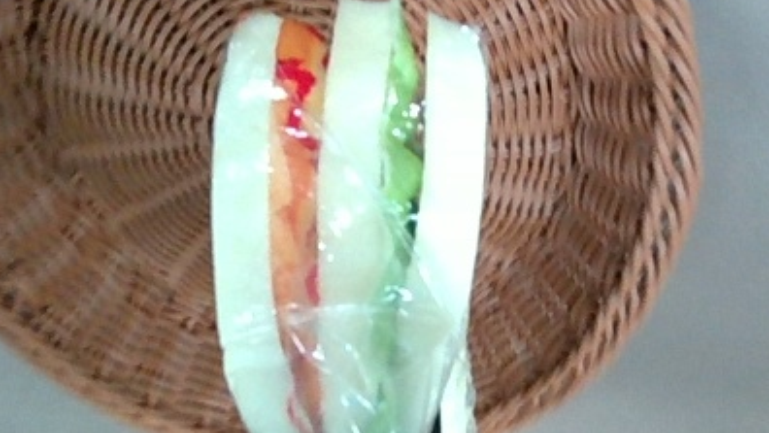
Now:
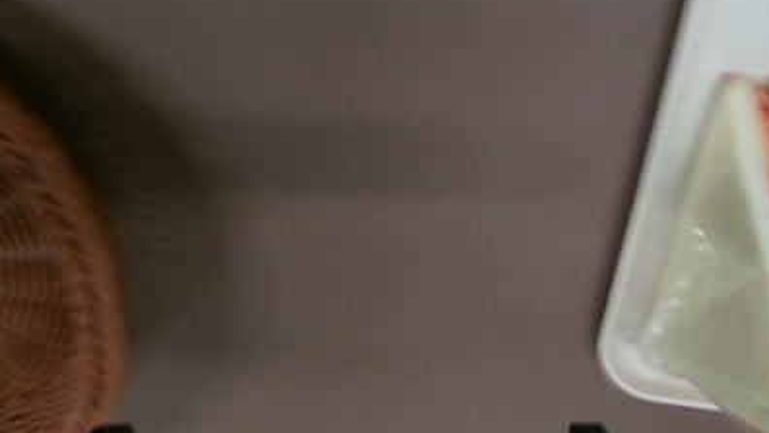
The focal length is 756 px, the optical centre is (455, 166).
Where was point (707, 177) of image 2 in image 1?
out of view
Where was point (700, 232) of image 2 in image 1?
out of view
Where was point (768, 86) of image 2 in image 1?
out of view
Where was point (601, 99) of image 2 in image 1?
out of view
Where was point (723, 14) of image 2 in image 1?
out of view
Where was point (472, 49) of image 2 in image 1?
out of view
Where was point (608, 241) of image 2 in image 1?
out of view
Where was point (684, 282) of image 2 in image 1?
out of view
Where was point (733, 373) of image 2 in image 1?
out of view
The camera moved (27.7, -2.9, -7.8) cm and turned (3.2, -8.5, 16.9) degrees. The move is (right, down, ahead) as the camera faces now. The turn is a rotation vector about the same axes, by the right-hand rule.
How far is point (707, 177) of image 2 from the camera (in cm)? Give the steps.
Match in image 1: out of view, so can't triangulate
Depth ≈ 34.0 cm
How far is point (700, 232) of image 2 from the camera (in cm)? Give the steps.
Match in image 1: out of view, so can't triangulate
Depth ≈ 34.8 cm
